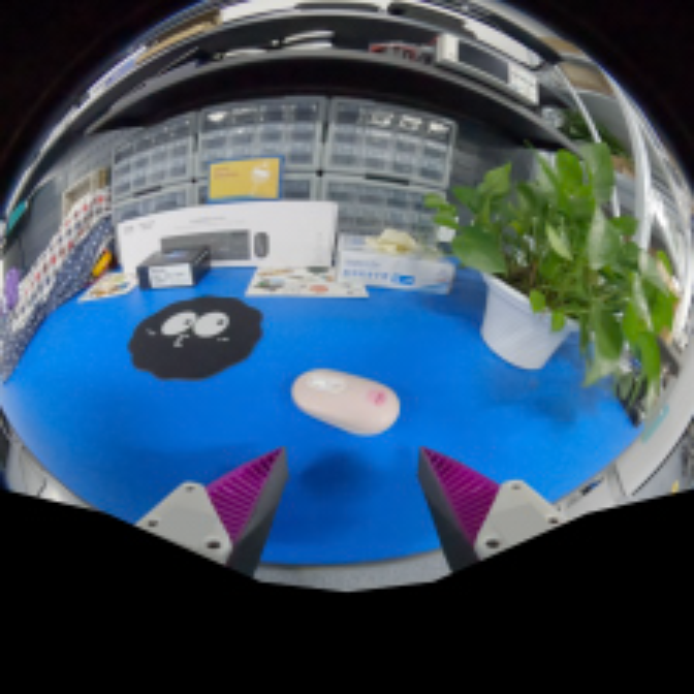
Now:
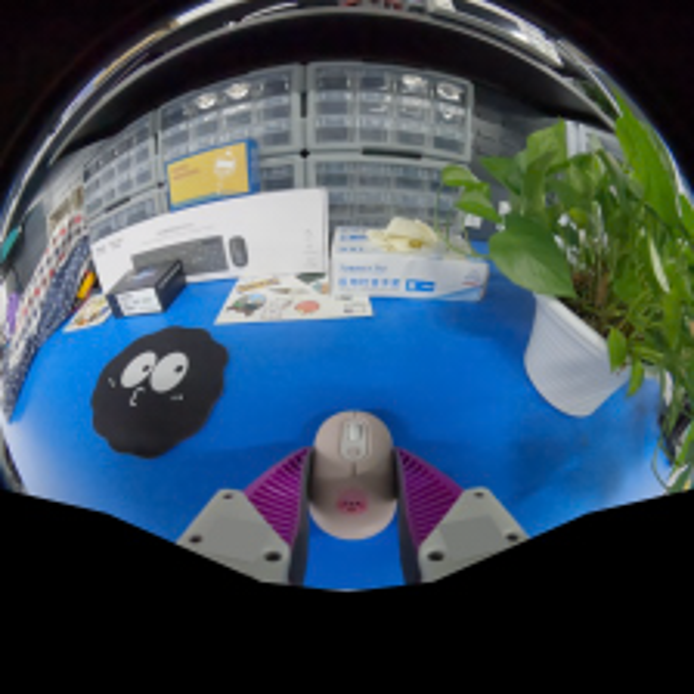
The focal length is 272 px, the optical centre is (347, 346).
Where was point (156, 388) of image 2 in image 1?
[200, 335]
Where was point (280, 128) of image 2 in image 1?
[304, 150]
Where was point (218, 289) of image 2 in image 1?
[240, 274]
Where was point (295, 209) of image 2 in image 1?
[312, 215]
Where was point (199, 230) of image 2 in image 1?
[230, 223]
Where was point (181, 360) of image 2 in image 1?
[221, 317]
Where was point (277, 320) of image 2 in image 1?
[297, 296]
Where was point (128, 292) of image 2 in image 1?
[161, 267]
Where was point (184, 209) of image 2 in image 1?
[218, 204]
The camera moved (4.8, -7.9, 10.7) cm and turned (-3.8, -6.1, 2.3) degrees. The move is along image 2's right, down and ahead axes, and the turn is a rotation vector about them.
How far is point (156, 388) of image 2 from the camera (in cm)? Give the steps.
Match in image 1: (200, 335)
Lens distortion: too large to triangulate
Estimated depth: about 24.4 cm
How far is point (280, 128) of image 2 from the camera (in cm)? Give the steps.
Match in image 1: (304, 150)
Lens distortion: too large to triangulate
Estimated depth: about 32.0 cm
